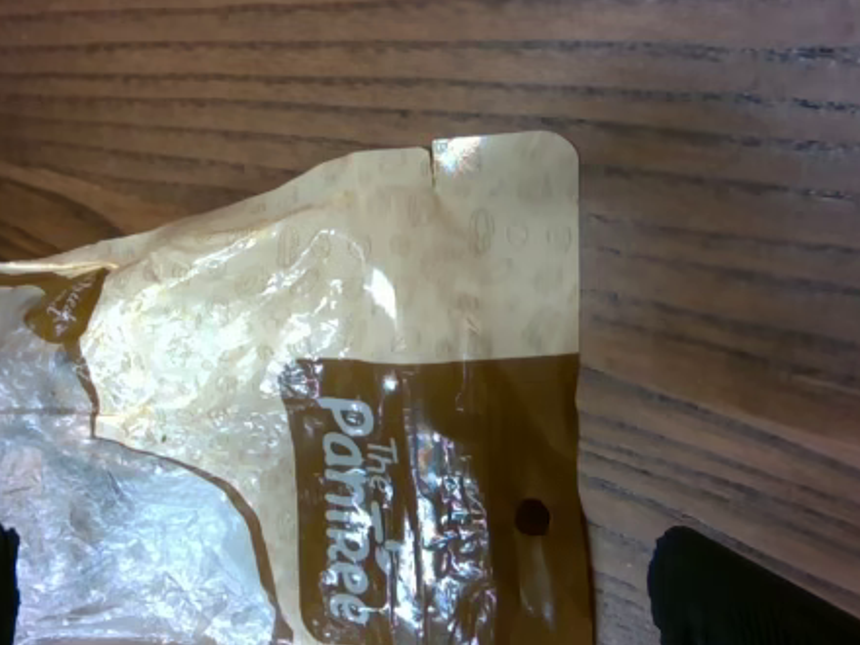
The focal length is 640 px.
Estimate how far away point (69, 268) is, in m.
0.157
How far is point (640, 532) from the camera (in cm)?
12.9
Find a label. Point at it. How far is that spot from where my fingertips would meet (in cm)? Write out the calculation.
Where the fingertips would meet: at (346, 558), depth: about 9.5 cm
Label: at (442, 544), depth: about 13.5 cm
Ahead = object depth - fingertip depth = 13.5 - 9.5 = 4.0 cm
Right of the fingertips: about 2.0 cm
Down from the fingertips: about 1.2 cm
Straight-line distance = sqrt(ahead^2 + right^2 + down^2) = sqrt(4.0^2 + 2.0^2 + 1.2^2) = 4.6 cm
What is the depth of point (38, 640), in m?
0.174
